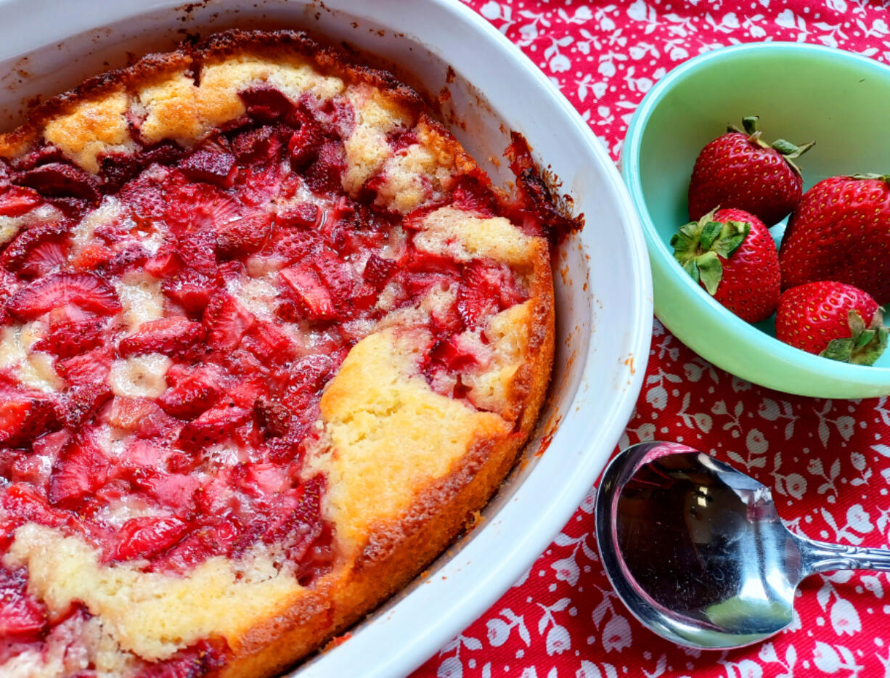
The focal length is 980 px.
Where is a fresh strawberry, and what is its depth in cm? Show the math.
Location: (747, 176)
Edges: (690, 181), (799, 170)
Apparent size = √((799 − 690)² + (181 − 170)²) = 110 px
Physical size ≈ 3.2 cm
Depth = focal length × physical size / apparent size = 980 × 3.2 / 110 = 28.5 cm
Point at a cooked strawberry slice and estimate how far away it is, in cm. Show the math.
Location: (63, 295)
Edges: (7, 302), (114, 291)
Apparent size = √((114 − 7)² + (302 − 291)²) = 108 px
Physical size ≈ 2.8 cm
Depth = focal length × physical size / apparent size = 980 × 2.8 / 108 = 25.4 cm
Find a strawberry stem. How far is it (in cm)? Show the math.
Location: (708, 247)
Edges: (687, 272), (729, 221)
Apparent size = √((729 − 687)² + (272 − 221)²) = 66 px
Physical size ≈ 1.8 cm
Depth = focal length × physical size / apparent size = 980 × 1.8 / 66 = 26.7 cm
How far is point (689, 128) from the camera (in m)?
0.311
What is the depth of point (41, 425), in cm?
24.4
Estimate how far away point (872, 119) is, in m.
0.314
